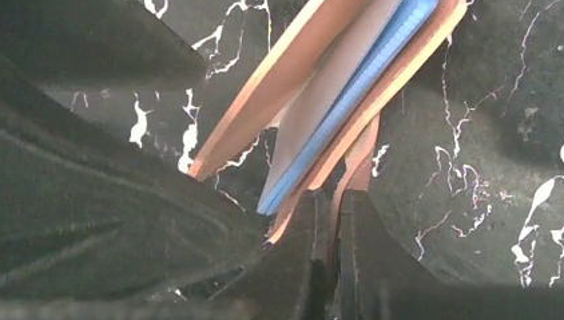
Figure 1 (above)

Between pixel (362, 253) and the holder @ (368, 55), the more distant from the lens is the holder @ (368, 55).
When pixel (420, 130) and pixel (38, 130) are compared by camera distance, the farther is pixel (420, 130).
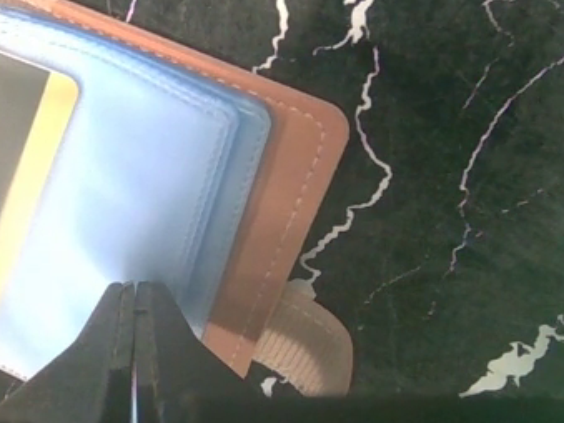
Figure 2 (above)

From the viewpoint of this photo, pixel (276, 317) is 0.148 metres away.
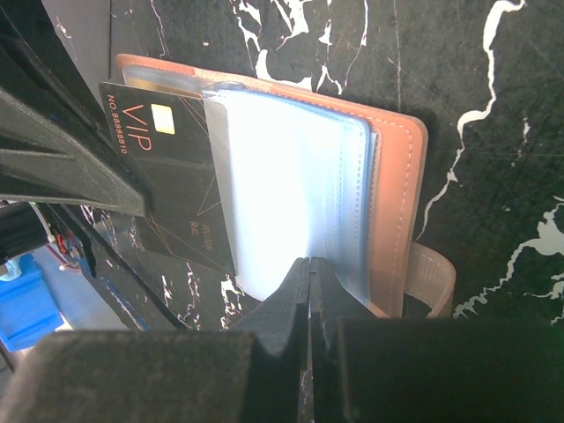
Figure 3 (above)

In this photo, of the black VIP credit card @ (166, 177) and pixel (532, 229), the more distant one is the black VIP credit card @ (166, 177).
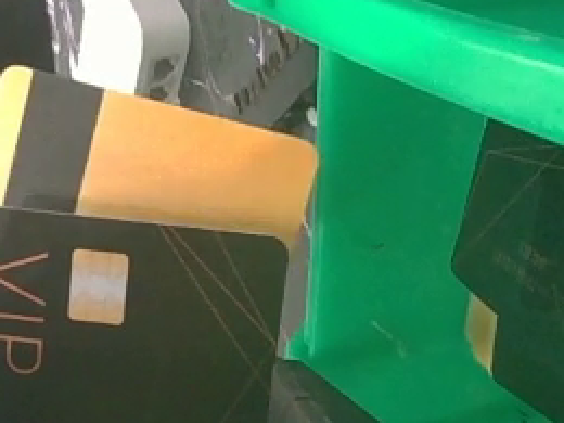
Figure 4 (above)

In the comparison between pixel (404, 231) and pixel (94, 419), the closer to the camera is pixel (94, 419).
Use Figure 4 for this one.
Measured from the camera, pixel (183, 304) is 0.136 metres away.
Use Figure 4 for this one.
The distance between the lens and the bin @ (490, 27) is 0.123 metres.
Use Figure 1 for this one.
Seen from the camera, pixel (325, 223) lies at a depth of 0.117 metres.
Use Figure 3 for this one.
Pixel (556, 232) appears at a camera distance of 0.088 metres.
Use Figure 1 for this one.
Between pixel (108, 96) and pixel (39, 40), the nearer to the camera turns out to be pixel (39, 40).
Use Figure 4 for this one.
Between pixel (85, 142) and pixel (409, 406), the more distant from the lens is pixel (409, 406).
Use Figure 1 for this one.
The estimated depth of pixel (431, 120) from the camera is 0.229 metres.
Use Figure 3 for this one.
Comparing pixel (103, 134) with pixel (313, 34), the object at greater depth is pixel (103, 134).
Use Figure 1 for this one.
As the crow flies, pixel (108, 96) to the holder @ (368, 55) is 0.193 metres.
